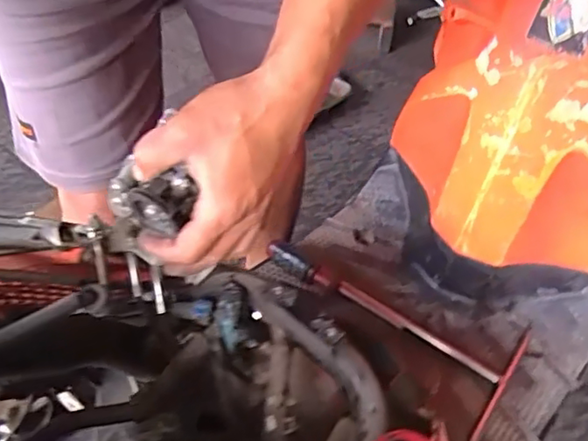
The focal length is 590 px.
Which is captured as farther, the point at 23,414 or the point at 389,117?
the point at 389,117

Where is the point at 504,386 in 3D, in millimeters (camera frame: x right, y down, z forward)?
(235, 185, 664)

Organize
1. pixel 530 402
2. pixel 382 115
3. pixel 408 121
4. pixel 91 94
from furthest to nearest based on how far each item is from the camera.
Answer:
pixel 382 115
pixel 408 121
pixel 530 402
pixel 91 94

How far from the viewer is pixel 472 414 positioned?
635mm

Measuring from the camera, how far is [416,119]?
0.811 meters

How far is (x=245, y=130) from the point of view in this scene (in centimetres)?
36.5

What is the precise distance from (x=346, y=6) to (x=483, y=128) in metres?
0.316

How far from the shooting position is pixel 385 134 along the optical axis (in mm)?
1461

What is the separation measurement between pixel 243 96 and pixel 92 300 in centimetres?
16.9

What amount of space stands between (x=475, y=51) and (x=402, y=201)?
26.7 centimetres

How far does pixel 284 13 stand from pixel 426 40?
50.09 inches

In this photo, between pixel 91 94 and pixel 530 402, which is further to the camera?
pixel 530 402

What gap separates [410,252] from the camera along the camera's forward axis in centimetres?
79.6

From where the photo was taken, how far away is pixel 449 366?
2.221 ft

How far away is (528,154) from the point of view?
0.608 metres

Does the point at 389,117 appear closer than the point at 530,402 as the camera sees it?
No

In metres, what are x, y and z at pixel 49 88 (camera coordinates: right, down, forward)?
(-0.227, -0.122, 0.551)

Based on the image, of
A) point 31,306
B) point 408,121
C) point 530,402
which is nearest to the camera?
point 31,306

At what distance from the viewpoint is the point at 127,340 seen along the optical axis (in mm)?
513

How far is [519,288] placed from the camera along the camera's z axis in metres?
0.746

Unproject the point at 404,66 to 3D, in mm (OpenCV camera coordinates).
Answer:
(291, -404, 1561)

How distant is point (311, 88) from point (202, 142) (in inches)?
3.04

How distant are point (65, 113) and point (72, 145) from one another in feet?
0.102
